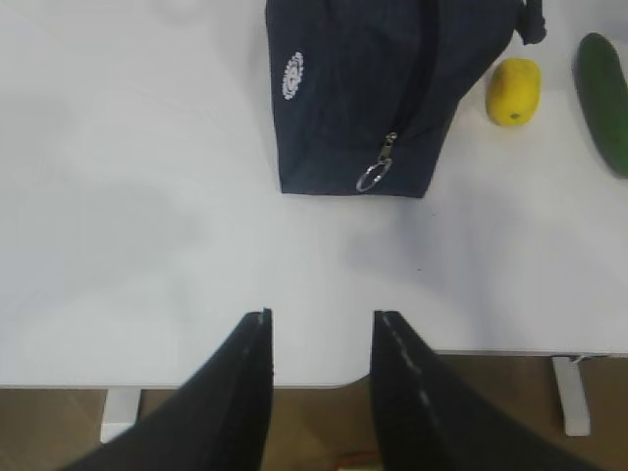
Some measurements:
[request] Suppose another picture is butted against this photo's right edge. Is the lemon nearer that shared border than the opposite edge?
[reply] yes
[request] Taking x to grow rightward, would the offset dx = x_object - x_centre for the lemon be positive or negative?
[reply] positive
